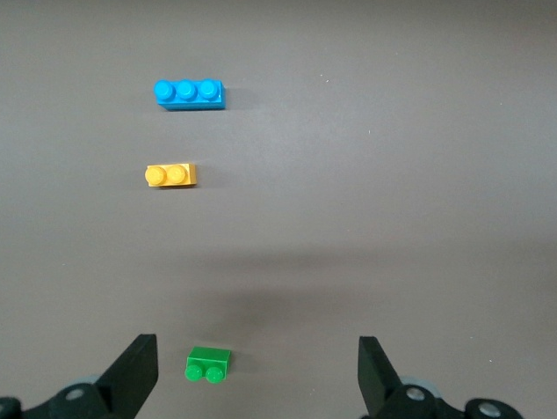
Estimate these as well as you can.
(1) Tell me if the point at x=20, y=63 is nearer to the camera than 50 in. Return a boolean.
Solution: True
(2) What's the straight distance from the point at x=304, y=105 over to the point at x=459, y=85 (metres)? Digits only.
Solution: 0.245
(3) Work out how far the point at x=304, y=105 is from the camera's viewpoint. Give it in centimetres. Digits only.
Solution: 53.1
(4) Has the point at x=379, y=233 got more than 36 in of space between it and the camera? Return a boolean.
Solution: False
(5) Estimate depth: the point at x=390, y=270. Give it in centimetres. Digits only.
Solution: 54.9
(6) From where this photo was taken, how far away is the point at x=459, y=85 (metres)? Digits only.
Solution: 0.528
